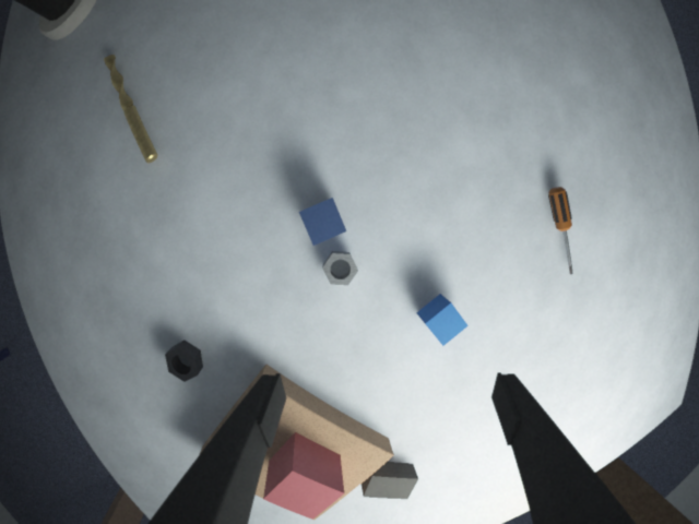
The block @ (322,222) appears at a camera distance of 242 mm.
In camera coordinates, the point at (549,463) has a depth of 49 mm.
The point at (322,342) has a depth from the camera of 288 mm.
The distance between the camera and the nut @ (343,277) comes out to 270 mm.
